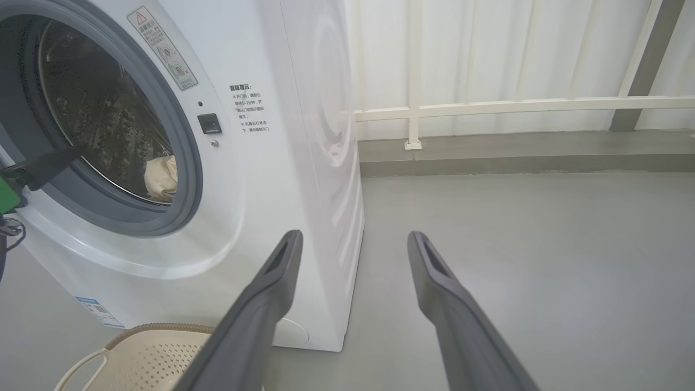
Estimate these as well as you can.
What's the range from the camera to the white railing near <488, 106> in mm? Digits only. 1086
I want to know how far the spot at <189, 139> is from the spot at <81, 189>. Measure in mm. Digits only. 298
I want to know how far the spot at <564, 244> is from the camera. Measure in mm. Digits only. 710
